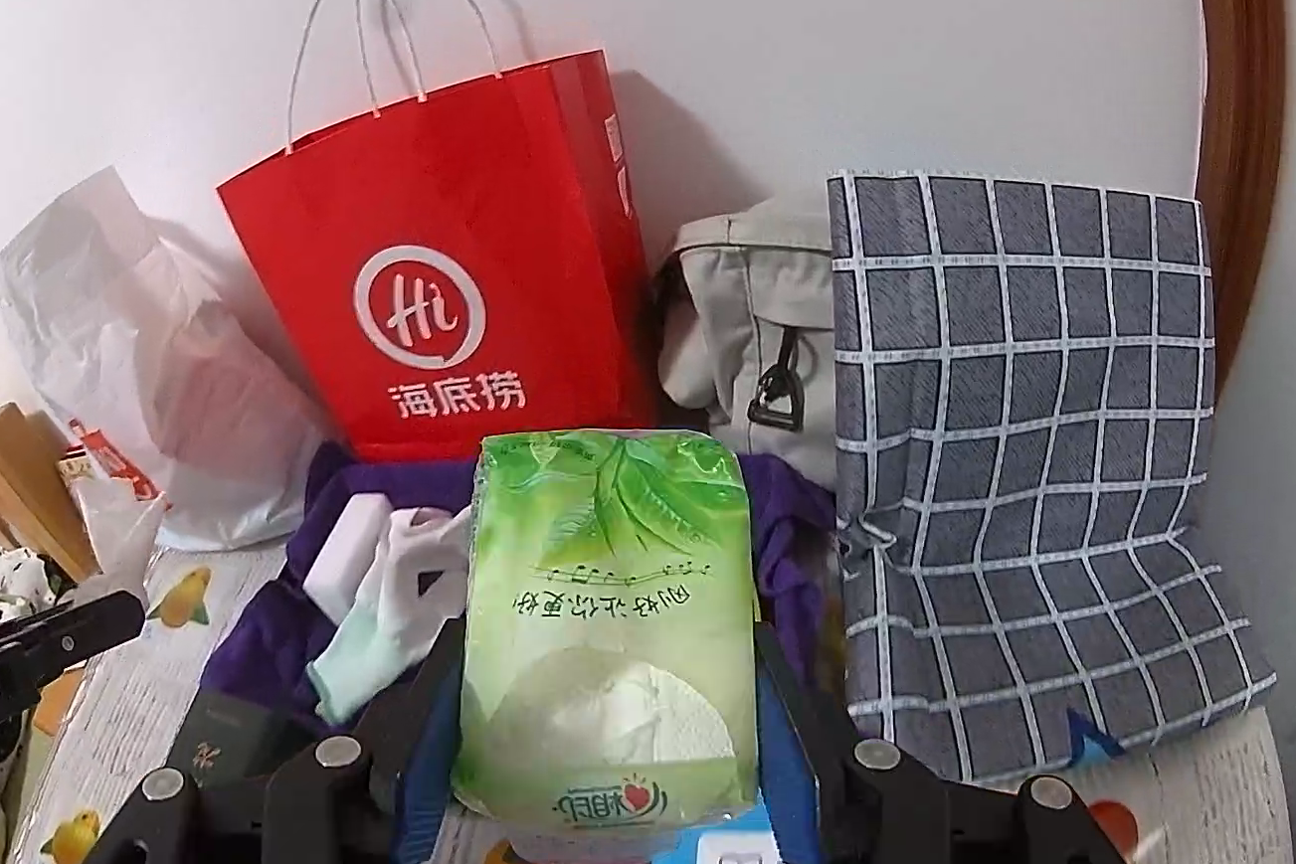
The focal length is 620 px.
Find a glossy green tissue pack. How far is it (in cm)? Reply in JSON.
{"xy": [612, 629], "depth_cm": 10.3}
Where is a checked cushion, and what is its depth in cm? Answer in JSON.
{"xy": [1034, 450], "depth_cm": 27.0}
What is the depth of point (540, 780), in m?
0.090
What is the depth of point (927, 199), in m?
0.231
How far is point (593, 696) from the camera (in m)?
0.096
